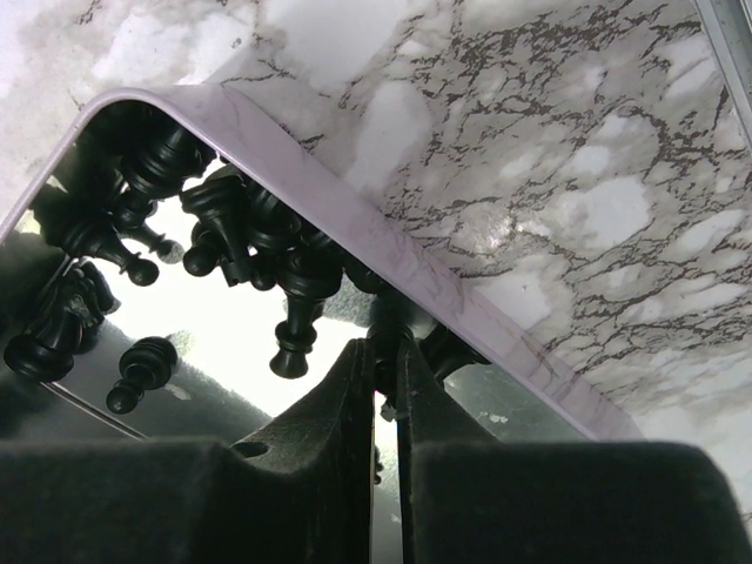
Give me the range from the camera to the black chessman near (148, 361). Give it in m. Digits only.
0.157
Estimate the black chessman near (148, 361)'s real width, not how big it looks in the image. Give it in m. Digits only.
0.014
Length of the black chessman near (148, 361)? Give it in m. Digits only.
0.027
